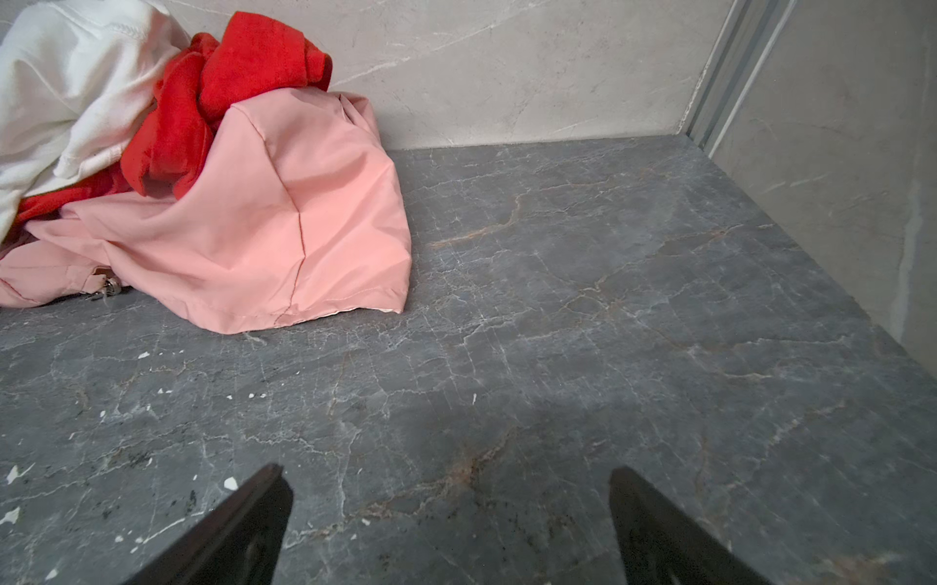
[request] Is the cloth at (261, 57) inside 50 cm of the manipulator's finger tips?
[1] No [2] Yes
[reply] [2]
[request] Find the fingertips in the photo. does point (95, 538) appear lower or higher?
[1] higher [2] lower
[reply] [2]
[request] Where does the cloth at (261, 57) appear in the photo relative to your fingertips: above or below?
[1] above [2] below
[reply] [1]
